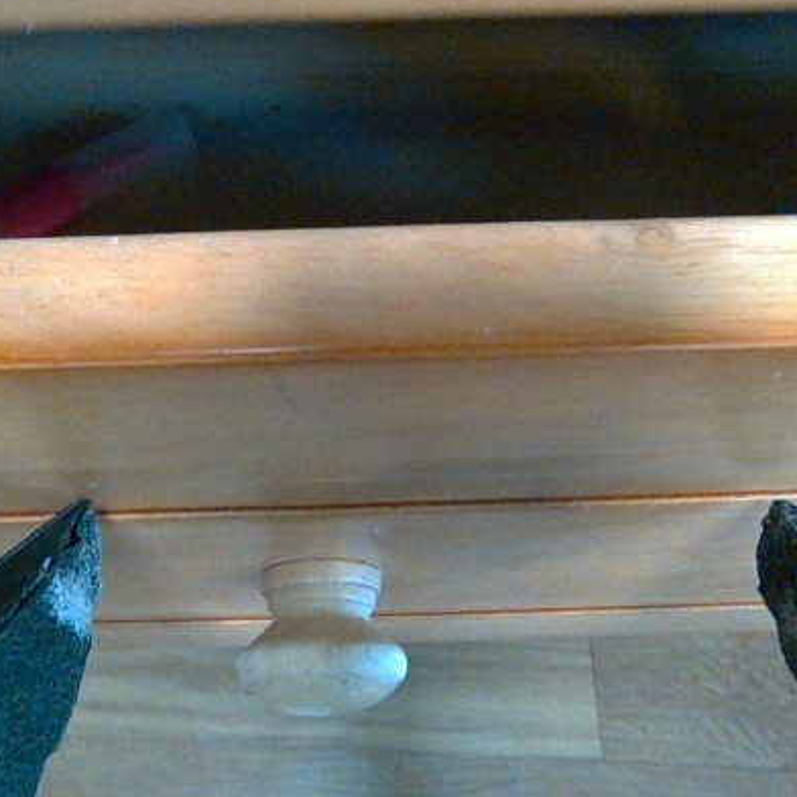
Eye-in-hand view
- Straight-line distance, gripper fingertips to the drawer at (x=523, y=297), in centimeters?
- 4.1 cm
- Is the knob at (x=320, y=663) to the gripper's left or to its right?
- Left
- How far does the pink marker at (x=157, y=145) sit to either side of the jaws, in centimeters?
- Left: 5.8 cm
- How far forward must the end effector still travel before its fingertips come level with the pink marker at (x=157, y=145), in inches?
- 5.2 in
